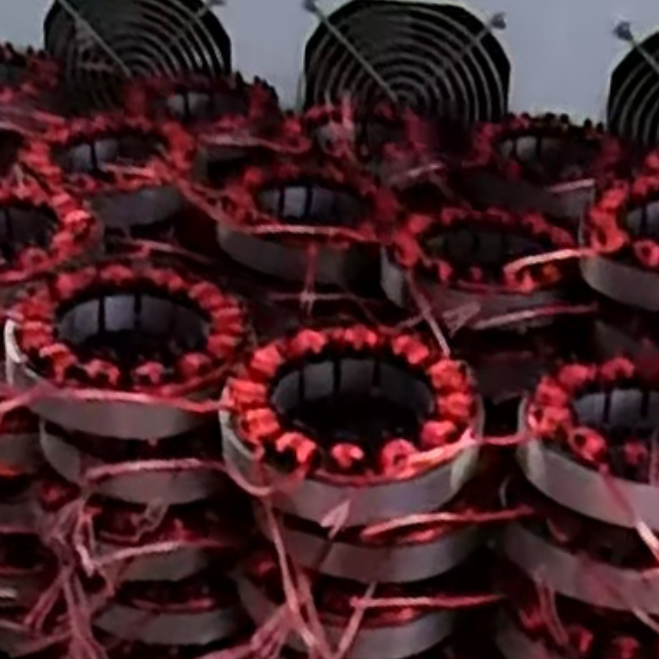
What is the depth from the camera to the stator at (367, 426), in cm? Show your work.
Edge pixels: (218, 421), (483, 421)
Real size across the line of sight ~ 9.0 cm
Apparent size = 483 - 218 = 265 px
Focal length ~ 1290 px
Depth = focal length * real size / apparent size = 1290 * 9.0 / 265 = 43.8 cm
